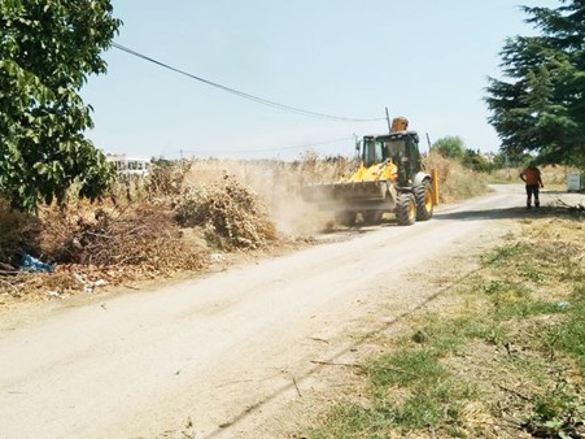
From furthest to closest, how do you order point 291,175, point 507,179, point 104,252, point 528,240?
point 507,179, point 291,175, point 528,240, point 104,252

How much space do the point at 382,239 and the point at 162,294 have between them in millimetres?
7166

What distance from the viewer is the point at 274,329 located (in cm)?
667

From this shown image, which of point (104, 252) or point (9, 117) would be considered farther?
point (104, 252)

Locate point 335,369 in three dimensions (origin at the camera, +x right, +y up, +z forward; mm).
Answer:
(408, -1444, 5226)

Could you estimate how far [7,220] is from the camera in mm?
11322

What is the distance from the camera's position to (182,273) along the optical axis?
10704 mm

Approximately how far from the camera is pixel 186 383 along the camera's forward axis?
4.97m

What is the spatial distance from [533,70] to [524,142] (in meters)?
2.57

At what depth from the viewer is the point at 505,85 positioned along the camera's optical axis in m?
20.9

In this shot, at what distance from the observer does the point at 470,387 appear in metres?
4.75

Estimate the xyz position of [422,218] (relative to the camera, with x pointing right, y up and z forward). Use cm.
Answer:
(447, 2, 1897)

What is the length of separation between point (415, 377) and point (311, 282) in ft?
15.0

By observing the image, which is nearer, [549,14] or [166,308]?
[166,308]

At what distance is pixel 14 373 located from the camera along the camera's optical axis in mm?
5269

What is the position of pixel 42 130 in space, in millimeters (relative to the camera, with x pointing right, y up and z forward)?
(-4437, 1575, 9271)

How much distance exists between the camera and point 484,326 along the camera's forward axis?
6.34m

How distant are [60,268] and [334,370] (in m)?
6.89

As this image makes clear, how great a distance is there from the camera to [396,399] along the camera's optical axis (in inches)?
178

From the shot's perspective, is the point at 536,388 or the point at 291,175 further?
the point at 291,175

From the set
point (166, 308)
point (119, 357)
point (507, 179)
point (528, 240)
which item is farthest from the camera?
point (507, 179)

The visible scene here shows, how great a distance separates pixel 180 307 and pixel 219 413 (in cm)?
379

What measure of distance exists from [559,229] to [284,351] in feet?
37.5
